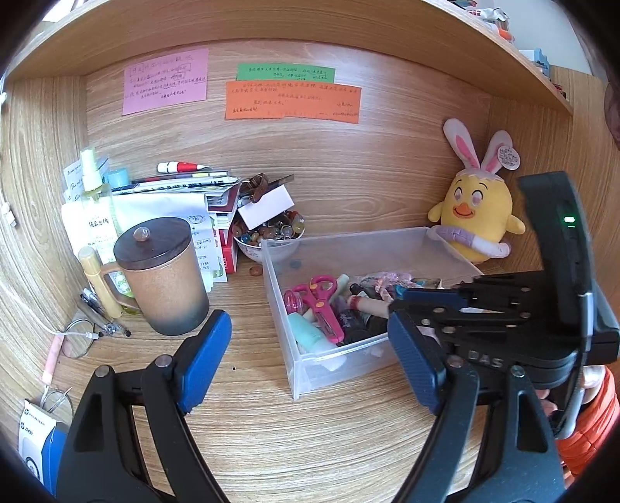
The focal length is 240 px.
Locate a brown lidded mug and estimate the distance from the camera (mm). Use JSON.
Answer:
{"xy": [162, 271], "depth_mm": 188}

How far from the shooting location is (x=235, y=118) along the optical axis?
0.999 ft

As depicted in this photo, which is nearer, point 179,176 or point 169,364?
point 169,364

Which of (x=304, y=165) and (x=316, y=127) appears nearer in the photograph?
(x=316, y=127)

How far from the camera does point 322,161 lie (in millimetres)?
371

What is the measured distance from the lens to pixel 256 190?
293mm

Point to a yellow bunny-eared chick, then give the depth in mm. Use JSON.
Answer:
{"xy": [478, 215], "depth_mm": 331}

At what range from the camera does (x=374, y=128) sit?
35.4cm

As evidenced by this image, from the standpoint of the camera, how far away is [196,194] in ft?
0.714

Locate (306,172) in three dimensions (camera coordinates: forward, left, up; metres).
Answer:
(0.376, 0.005, 0.127)

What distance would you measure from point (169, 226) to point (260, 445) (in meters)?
0.230

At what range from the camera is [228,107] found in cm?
29.3

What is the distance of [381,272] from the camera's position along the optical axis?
0.322 metres

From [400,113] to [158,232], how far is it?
15.91 inches

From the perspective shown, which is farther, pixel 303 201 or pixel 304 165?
pixel 303 201

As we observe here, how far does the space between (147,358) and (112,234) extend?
5.64 inches

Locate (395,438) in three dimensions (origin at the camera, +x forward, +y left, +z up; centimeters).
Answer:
(15.5, -7.7, -17.1)

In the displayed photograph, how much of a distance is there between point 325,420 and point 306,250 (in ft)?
0.648

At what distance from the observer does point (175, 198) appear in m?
0.217
